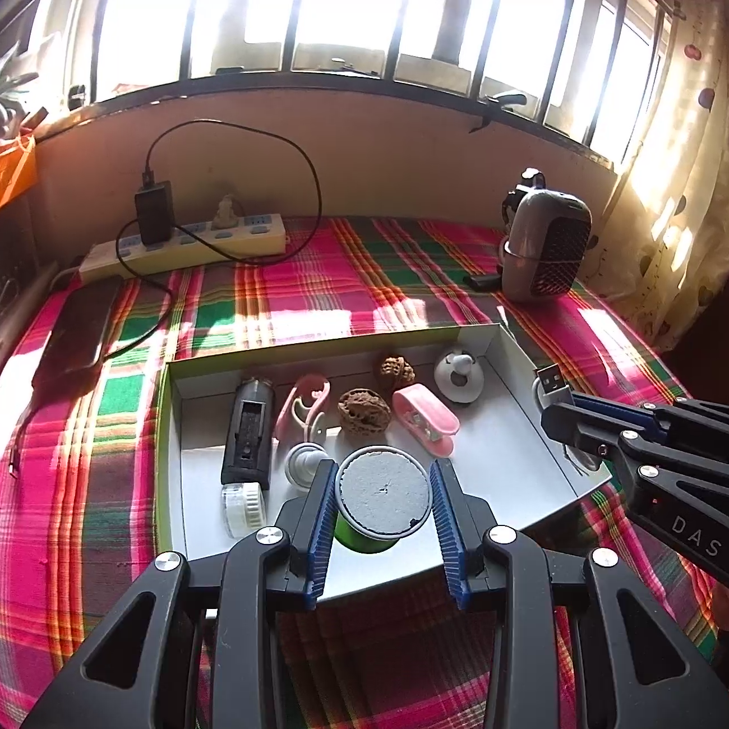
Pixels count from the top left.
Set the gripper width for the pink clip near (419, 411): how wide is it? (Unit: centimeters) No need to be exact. 3 cm
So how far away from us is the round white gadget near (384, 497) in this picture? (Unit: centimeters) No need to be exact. 11 cm
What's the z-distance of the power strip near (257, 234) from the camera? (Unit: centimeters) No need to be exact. 34 cm
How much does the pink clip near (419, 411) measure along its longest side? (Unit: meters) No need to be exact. 0.05 m
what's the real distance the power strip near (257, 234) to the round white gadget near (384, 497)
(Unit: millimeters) 339 mm
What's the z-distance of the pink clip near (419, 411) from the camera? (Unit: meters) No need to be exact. 0.20 m
